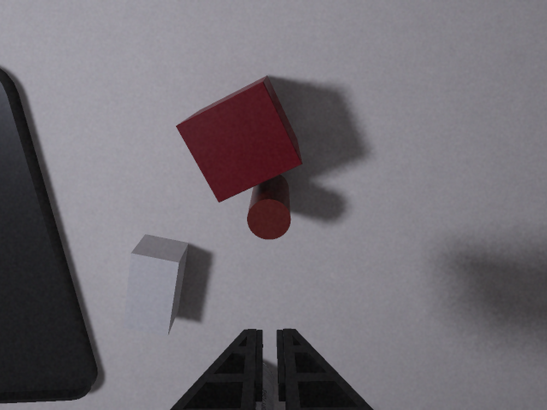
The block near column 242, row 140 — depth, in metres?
0.199 m.

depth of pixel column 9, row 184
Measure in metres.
0.276 m.

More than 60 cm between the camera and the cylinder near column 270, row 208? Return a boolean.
False

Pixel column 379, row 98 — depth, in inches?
10.1 in.

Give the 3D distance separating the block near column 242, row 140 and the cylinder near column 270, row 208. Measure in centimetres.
4.3 cm.

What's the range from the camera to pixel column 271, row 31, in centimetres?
24.3 cm.

